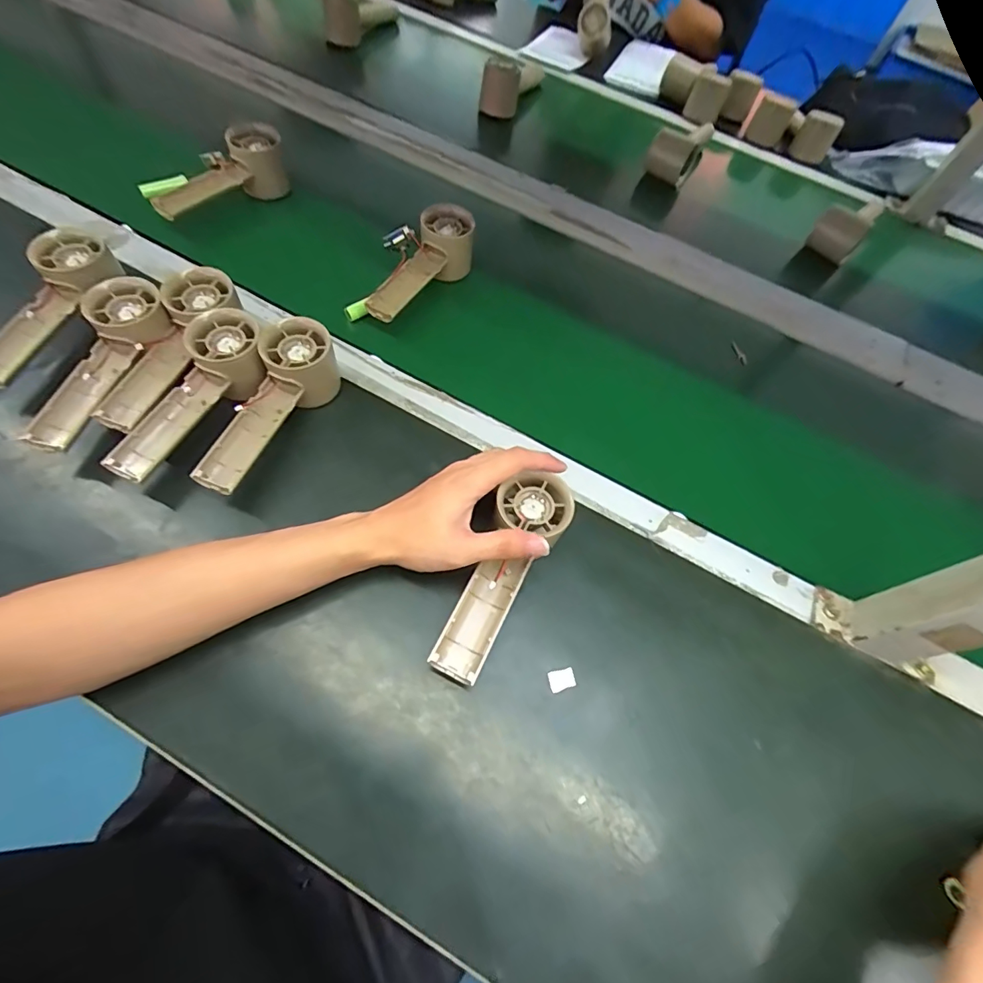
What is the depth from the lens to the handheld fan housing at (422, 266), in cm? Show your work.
Edges: (364, 302), (473, 237)
True size across the view ~ 13.5 cm
Size in the image = sqrt((473 - 364)**2 + (302 - 237)**2) = 127 px
Focal length ~ 470 px
Distance = focal length * true size / size in the image = 470 * 13.5 / 127 = 50.0 cm
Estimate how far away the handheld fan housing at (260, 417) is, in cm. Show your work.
Edges: (315, 320), (227, 495)
True size across the view ~ 16.1 cm
Size in the image = sqrt((315 - 227)**2 + (495 - 320)**2) = 196 px
Distance = focal length * true size / size in the image = 470 * 16.1 / 196 = 38.6 cm
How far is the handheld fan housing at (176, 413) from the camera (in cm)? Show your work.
Edges: (244, 311), (135, 483)
True size across the view ~ 16.5 cm
Size in the image = sqrt((244 - 135)**2 + (483 - 311)**2) = 204 px
Distance = focal length * true size / size in the image = 470 * 16.5 / 204 = 38.0 cm
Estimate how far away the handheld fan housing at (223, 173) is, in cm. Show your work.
Edges: (149, 200), (286, 174)
True size across the view ~ 15.9 cm
Size in the image = sqrt((286 - 149)**2 + (200 - 174)**2) = 139 px
Distance = focal length * true size / size in the image = 470 * 15.9 / 139 = 53.8 cm
